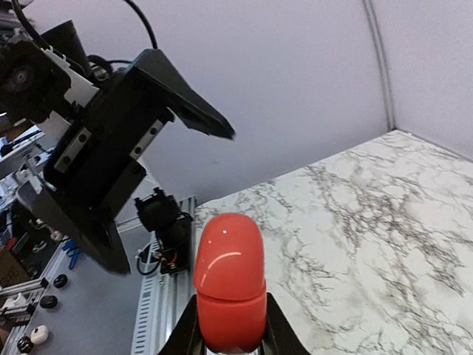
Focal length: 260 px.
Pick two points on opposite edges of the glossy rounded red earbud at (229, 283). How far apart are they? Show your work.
Real span ≈ 1.9 cm
Endpoints: (194, 286), (265, 281)
Span in the image = √((265 − 194)² + (286 − 281)²) = 71 px
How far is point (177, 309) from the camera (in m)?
0.410
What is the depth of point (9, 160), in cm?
65.4
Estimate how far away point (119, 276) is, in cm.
54.2
